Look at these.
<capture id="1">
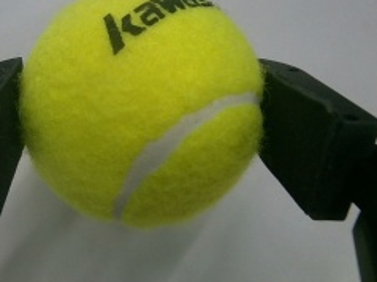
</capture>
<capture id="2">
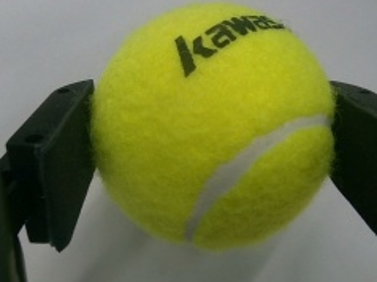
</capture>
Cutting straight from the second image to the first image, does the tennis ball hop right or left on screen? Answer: Left
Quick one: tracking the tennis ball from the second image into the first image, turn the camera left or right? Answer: Left
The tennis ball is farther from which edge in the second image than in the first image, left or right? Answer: Left
